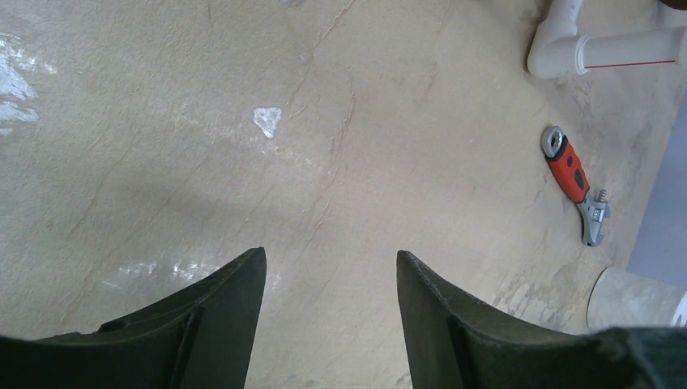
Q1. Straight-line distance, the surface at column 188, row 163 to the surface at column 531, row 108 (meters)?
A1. Somewhere around 0.332 meters.

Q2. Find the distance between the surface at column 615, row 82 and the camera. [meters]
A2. Somewhere near 0.469 meters.

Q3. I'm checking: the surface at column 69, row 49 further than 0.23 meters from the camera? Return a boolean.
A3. false

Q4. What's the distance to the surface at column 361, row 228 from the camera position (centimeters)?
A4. It's about 25.3 centimeters away.

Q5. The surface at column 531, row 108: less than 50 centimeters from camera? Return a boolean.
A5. true

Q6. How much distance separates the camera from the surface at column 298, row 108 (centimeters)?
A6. Somewhere near 20.6 centimeters.

